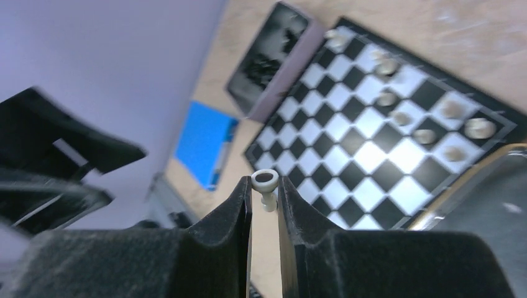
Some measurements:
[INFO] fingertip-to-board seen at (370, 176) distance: 9 in.
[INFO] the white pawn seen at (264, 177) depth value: 6 in.
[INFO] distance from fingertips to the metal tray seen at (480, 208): 9 in.
